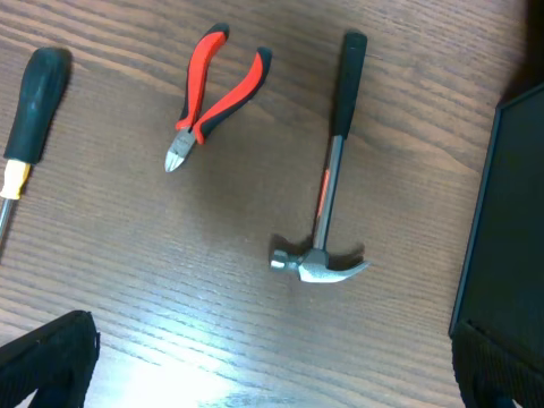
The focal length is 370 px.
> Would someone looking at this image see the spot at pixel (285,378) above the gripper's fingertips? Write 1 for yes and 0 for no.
0
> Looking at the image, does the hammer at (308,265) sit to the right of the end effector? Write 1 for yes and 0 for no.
1
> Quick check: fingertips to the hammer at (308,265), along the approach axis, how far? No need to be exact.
Approximately 13 centimetres
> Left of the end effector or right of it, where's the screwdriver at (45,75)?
Left
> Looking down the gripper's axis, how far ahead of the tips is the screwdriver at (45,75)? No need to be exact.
Approximately 18 centimetres
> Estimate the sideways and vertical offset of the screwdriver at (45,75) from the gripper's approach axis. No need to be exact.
Left 15 centimetres, up 4 centimetres
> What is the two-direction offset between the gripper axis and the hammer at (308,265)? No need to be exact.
Right 2 centimetres, down 7 centimetres
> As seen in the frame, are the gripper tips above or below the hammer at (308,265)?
Below
